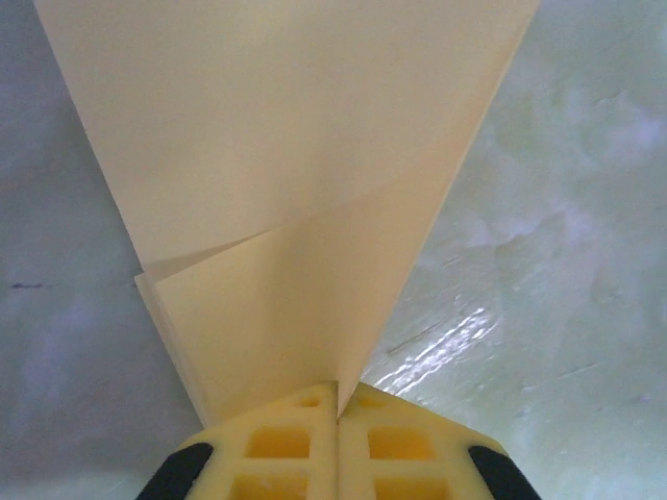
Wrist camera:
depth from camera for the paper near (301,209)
Maybe 9.3 cm.
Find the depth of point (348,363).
About 9.6 cm.
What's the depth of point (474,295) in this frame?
About 10.5 cm.
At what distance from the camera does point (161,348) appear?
Close to 8.8 cm.
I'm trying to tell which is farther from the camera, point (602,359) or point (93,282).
I think point (602,359).
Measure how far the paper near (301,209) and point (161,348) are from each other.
4.3 cm or so.
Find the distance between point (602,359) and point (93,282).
Looks like 13.1 cm.
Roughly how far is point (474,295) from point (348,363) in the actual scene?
Around 3.7 cm.
